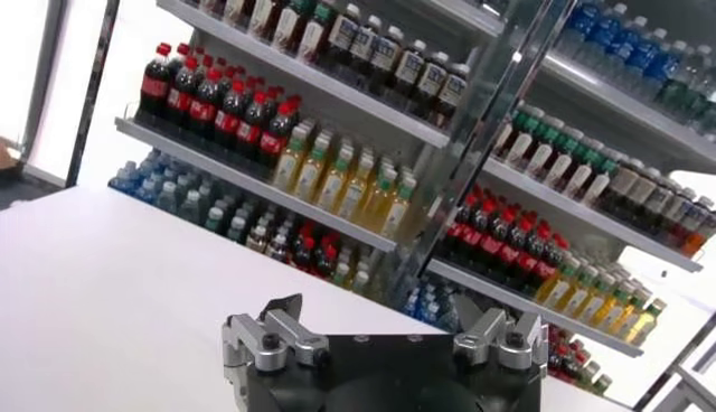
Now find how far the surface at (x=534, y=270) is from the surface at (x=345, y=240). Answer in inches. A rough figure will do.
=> Roughly 26 inches in a straight line.
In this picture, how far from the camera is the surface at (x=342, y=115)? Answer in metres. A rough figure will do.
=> Roughly 1.35 metres from the viewpoint.
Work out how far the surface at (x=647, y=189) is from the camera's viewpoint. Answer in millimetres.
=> 1169 millimetres or so.
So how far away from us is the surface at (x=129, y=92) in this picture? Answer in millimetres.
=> Approximately 1491 millimetres.
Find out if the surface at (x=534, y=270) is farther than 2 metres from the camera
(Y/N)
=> N.
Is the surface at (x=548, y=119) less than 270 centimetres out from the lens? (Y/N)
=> Y.
